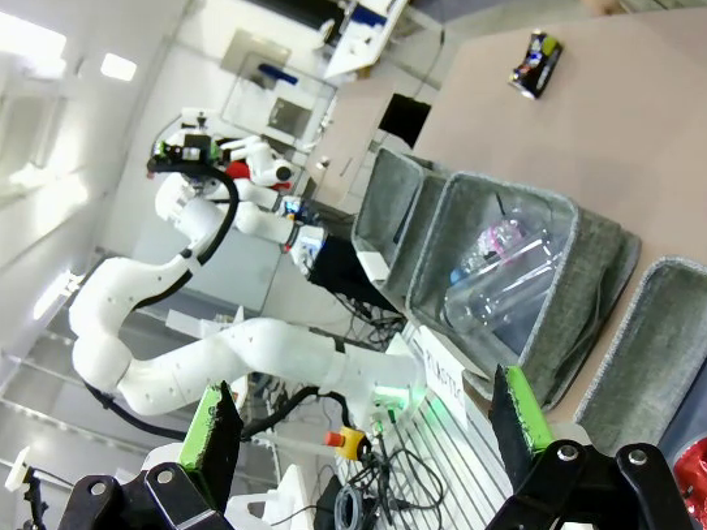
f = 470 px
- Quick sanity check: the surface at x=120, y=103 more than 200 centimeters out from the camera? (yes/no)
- Yes
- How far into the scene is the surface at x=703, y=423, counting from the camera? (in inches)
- Roughly 12 inches
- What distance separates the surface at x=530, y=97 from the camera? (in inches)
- Roughly 28 inches
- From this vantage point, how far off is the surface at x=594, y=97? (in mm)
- Roughly 573 millimeters
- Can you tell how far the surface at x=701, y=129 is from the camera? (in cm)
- Roughly 40 centimeters
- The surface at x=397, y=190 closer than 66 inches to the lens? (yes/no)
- Yes
